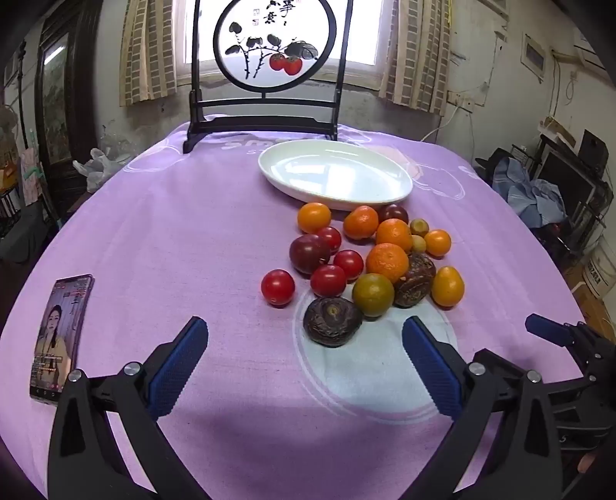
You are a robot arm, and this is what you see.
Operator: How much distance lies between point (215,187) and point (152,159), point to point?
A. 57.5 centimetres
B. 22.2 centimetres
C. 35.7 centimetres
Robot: B
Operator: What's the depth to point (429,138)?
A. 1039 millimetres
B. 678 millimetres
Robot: A
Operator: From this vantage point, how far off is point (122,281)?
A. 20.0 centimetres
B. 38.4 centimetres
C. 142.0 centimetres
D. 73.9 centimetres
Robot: A
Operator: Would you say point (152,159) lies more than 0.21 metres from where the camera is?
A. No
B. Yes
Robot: B
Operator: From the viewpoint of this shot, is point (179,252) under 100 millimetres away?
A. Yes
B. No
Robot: B
